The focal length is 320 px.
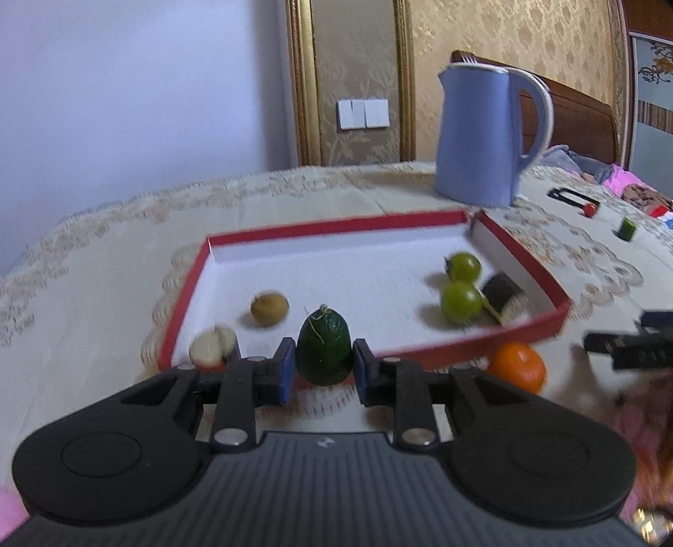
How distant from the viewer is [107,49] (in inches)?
21.71

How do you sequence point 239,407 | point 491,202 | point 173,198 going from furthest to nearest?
point 173,198 → point 491,202 → point 239,407

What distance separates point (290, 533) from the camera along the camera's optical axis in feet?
0.120

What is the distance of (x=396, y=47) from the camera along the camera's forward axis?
79.9 cm

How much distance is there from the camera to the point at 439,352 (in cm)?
19.2

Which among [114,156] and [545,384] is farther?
[114,156]

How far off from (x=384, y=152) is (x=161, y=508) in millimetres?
1034

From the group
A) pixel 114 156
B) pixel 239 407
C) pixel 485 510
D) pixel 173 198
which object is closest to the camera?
pixel 485 510

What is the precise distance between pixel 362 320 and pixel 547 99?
0.421m

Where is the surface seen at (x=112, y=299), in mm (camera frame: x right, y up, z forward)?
(-244, -30, 286)

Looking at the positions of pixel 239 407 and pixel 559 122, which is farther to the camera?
pixel 559 122

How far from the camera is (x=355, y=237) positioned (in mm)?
344

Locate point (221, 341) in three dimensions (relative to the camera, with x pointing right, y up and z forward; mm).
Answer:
(-73, -43, 192)

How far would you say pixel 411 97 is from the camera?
892 millimetres

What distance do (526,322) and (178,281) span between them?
325 millimetres

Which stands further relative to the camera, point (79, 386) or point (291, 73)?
point (291, 73)

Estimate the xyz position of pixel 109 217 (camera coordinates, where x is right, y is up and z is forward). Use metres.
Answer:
(-0.436, 0.106, 0.498)

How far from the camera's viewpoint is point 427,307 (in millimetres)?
264

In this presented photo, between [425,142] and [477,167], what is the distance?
675 mm

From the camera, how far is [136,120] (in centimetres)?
69.7

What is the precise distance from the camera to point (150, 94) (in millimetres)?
680

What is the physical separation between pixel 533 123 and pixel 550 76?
44.6cm

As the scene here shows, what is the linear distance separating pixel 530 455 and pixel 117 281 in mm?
400
